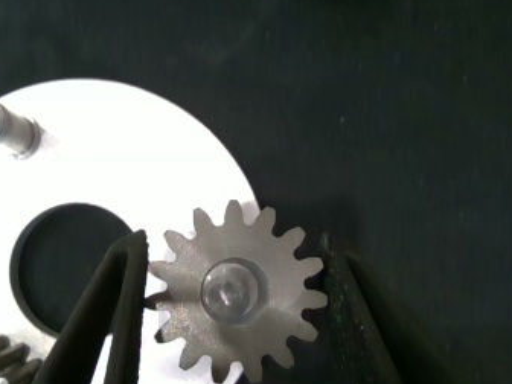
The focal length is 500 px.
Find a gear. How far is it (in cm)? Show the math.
Pixel: (236, 297)
Opposite edges: (228, 206), (249, 379)
Size in the image = sqrt((249 - 228)**2 + (379 - 206)**2) = 174 px
True size ~ 4.1 cm
Depth = focal length * true size / size in the image = 500 * 4.1 / 174 = 11.8 cm
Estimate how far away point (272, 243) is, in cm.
11.7
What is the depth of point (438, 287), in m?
0.176
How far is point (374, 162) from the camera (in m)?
0.174
